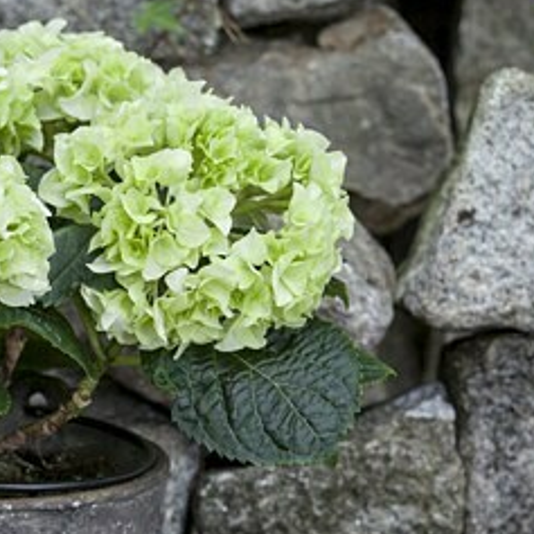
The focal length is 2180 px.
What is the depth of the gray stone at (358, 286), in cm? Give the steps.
Edge pixels: (355, 220), (374, 352)
Real size ≈ 17.8 cm
Size in the image = √((374 − 355)² + (352 − 220)²) = 133 px
Distance from the camera = focal length × real size / size in the image = 2180 × 17.8 / 133 = 291.8 cm
